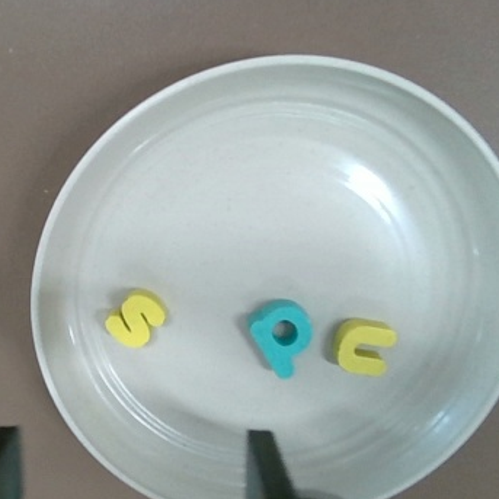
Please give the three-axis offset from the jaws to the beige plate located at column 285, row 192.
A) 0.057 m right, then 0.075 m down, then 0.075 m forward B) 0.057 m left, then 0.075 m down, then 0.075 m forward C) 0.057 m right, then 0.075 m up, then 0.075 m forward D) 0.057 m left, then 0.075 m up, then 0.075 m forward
C
